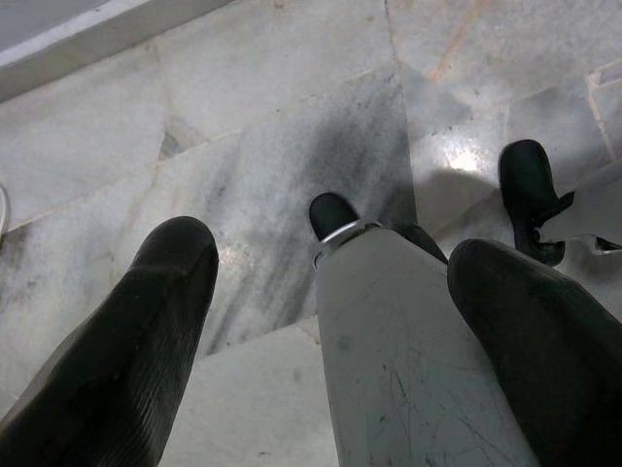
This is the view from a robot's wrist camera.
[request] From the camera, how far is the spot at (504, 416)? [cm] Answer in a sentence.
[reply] The distance between the camera and the spot at (504, 416) comes out to 8.3 cm.
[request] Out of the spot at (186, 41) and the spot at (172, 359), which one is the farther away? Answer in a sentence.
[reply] Out of the spot at (186, 41) and the spot at (172, 359), the one further from the camera is the spot at (186, 41).
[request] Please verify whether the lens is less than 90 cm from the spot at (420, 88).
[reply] Yes
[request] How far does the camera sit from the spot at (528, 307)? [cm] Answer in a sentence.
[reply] The distance between the lens and the spot at (528, 307) is 7.2 cm.
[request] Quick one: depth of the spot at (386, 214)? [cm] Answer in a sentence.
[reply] The estimated depth of the spot at (386, 214) from the camera is 61.2 cm.
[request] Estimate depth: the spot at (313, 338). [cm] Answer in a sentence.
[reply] The camera is separated from the spot at (313, 338) by 64.1 cm.
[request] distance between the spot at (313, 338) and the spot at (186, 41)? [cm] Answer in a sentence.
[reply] Measured point to point, the spot at (313, 338) and the spot at (186, 41) are 50.1 cm apart.
